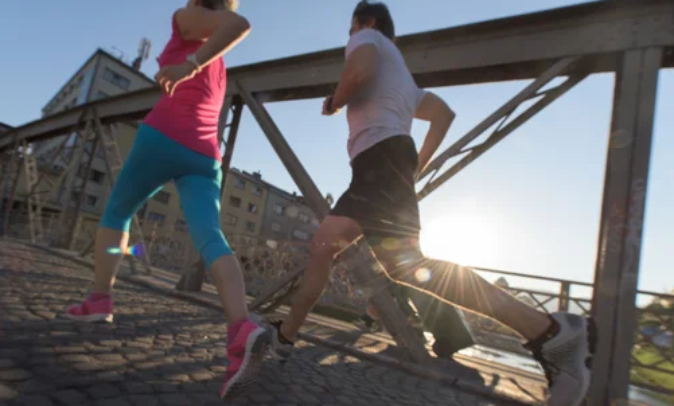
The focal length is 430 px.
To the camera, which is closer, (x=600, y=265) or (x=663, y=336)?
(x=600, y=265)

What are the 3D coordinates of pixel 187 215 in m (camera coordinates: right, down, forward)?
(-0.71, 0.06, 1.97)

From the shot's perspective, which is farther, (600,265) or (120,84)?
(120,84)

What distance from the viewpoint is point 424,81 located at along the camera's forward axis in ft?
13.9

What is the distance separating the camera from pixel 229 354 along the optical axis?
1672mm

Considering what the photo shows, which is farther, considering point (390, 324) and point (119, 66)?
point (119, 66)

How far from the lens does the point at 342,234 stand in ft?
6.83

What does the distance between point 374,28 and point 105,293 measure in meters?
2.22

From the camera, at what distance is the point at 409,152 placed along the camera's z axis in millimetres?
2054

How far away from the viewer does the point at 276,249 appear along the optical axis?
395 inches

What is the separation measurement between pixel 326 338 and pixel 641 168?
2.71 metres

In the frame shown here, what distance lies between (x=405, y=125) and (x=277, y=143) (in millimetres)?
2600

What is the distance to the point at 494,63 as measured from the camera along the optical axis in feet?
12.2

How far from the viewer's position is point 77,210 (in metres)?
8.38

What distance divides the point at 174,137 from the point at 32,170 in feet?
40.3

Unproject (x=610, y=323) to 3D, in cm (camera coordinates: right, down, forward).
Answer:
(174, 77, 283)

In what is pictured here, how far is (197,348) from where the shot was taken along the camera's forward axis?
2.48 meters

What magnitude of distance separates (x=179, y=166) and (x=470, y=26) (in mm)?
2971

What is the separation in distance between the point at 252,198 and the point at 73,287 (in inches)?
2224

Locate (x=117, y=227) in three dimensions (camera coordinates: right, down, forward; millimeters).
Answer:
(-1276, 145, 2408)

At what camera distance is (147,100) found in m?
7.59

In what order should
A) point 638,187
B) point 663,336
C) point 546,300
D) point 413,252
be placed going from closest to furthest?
point 413,252 < point 638,187 < point 663,336 < point 546,300

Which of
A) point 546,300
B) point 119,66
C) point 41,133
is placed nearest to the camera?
point 546,300
